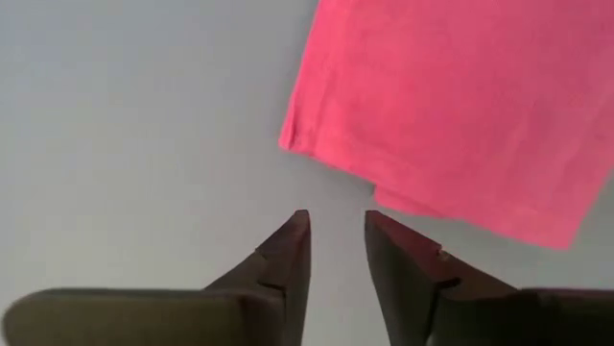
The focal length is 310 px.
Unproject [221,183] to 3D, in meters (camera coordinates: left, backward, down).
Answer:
(0.048, -0.169, 0.004)

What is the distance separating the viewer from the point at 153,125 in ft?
0.544

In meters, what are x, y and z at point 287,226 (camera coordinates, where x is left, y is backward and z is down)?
(0.006, -0.090, 0.014)

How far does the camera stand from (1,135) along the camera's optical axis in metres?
0.187

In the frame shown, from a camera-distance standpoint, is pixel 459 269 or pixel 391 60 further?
pixel 391 60

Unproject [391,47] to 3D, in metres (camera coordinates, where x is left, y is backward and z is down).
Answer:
(-0.035, -0.131, -0.054)

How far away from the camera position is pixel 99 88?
0.165m

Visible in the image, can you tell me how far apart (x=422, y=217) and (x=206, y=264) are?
12.7 cm

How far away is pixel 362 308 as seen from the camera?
6.89 inches

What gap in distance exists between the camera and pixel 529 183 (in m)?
0.137

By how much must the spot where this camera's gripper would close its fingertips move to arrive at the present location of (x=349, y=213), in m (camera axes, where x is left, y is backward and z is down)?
(-0.010, -0.050, 0.000)

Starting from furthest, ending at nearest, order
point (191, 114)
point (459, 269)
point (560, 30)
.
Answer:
point (191, 114) → point (560, 30) → point (459, 269)

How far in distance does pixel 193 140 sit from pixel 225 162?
21 millimetres

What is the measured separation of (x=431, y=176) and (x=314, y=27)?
8.5 cm

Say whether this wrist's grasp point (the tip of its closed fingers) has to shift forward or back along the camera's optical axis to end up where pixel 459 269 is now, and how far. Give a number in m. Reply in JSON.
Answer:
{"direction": "back", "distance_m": 0.045}

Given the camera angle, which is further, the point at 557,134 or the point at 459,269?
the point at 557,134

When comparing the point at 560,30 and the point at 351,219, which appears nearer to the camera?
the point at 560,30

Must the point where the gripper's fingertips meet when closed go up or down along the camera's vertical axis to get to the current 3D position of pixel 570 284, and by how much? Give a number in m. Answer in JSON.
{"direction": "down", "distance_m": 0.033}

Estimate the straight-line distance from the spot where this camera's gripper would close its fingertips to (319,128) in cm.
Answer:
5.6

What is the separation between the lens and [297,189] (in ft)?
0.529

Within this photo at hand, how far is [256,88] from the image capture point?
14.9 cm

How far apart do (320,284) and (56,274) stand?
0.618 feet

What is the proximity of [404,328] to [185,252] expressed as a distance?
0.494 ft

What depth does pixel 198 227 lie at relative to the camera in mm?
180

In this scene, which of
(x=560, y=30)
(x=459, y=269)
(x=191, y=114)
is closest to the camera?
(x=459, y=269)

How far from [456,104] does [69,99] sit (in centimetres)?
20.0

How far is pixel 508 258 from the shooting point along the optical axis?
150 millimetres
